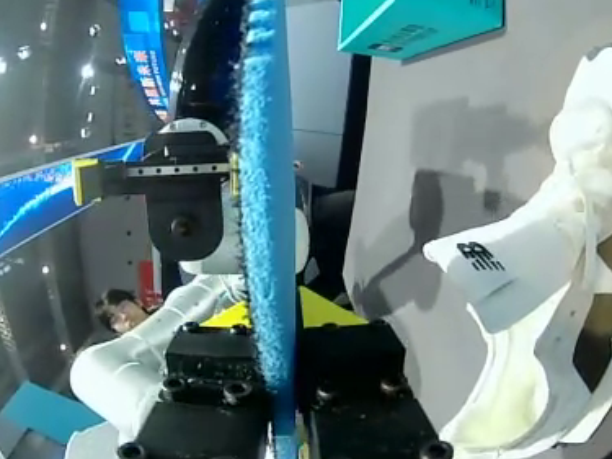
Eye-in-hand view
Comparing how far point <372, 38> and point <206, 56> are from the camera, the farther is point <206, 56>.
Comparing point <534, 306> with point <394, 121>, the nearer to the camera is point <534, 306>.
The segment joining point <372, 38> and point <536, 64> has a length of twenty-nine centimetres.
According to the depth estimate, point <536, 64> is twenty-six centimetres from the camera.
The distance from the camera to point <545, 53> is twenty-four centimetres.
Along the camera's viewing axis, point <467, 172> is forty-one centimetres out.
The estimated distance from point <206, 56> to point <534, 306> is two hundred seventy-six centimetres.
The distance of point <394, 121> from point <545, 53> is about forty-six centimetres.
